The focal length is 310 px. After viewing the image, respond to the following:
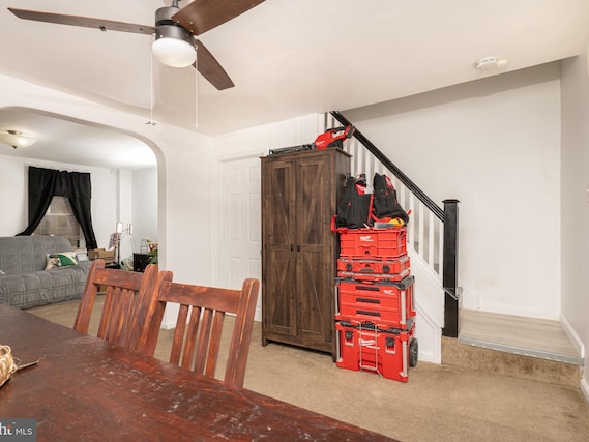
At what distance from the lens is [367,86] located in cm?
277

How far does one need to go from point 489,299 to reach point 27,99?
15.4 ft

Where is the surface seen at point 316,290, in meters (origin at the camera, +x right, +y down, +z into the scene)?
(0.20, 0.65, 2.88)

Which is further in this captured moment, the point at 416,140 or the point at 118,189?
the point at 118,189

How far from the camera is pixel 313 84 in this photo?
2.71 metres

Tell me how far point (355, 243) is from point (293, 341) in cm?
115

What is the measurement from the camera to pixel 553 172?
295 cm

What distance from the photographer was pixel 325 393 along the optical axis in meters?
2.22

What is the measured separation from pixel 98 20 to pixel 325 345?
274 centimetres

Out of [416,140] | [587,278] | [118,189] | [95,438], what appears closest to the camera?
[95,438]

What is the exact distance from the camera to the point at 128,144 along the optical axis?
4.97 m

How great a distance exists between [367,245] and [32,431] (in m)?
2.30

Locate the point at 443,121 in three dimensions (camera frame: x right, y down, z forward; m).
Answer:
(1.65, -1.10, 3.42)

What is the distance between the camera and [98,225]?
6.90m

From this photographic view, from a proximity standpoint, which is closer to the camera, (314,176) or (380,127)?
(314,176)

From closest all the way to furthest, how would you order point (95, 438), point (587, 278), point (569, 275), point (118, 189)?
point (95, 438) < point (587, 278) < point (569, 275) < point (118, 189)

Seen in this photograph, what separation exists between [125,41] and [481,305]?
3911 mm

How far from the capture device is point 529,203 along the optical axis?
304 cm

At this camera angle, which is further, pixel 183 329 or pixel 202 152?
pixel 202 152

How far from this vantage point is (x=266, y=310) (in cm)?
314

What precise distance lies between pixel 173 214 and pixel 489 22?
11.3 feet

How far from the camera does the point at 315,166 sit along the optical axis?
113 inches

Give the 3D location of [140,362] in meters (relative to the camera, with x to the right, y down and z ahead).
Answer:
(-0.47, 0.43, 0.95)
